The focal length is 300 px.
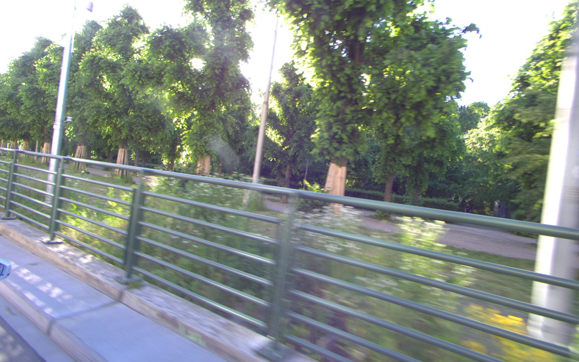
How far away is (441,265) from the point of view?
6310 millimetres

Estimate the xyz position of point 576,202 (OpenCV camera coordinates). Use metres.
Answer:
(2.05, 0.09, 2.14)

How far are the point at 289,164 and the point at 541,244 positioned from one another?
13.6 m

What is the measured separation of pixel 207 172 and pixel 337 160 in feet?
21.1

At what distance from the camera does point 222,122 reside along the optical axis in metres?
15.1

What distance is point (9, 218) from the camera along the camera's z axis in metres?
5.38

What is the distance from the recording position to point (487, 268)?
666cm

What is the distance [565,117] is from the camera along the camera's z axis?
2212mm

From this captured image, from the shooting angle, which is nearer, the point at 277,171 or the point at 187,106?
the point at 187,106

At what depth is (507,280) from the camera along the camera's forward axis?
5701 millimetres

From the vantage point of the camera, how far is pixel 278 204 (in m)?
18.7

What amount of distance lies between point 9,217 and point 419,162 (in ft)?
70.9

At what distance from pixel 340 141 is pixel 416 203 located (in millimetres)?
14223

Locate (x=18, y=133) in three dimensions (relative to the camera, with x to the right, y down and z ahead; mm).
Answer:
(-25964, -5075, 28354)

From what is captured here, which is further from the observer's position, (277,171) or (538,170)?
(277,171)

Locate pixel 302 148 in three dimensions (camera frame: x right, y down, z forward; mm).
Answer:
(661, -2340, 17785)

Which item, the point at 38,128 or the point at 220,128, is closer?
the point at 220,128

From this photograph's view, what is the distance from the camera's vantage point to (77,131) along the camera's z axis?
68.8 ft

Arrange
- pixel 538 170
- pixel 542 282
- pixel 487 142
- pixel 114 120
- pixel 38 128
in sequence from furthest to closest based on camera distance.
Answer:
pixel 487 142 > pixel 38 128 > pixel 114 120 > pixel 538 170 > pixel 542 282

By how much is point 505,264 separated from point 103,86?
64.3 feet

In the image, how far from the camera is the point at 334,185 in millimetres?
9942

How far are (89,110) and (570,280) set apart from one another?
18843mm

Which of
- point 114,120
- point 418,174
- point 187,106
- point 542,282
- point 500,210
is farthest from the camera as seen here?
point 500,210
